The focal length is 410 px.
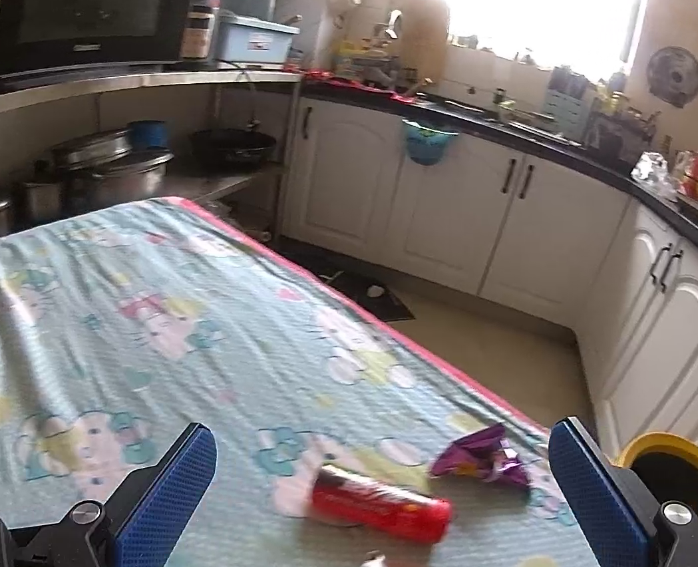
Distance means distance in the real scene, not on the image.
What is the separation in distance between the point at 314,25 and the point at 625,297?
5.263 feet

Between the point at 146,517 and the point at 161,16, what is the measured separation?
825 mm

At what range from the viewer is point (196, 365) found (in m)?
0.327

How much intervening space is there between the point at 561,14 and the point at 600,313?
142.7 cm

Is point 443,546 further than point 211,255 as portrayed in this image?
No

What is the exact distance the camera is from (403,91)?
1.640 meters

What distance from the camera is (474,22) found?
1.607 meters

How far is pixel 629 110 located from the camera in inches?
54.80

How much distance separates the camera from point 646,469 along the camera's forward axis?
1.328ft

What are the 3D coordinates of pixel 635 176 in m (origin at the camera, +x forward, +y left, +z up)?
(1.187, -1.024, 0.414)

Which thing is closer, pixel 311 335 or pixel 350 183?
pixel 311 335

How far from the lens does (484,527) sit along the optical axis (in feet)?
0.798

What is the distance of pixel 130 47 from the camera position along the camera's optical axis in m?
0.583

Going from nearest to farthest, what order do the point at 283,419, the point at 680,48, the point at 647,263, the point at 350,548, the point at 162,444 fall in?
the point at 350,548, the point at 162,444, the point at 283,419, the point at 647,263, the point at 680,48

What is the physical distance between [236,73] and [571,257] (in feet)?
4.141

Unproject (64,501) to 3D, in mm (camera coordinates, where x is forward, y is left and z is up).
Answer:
(194, 193, -137)

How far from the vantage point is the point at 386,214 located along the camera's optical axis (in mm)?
1515

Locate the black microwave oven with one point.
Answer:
(88, 4)
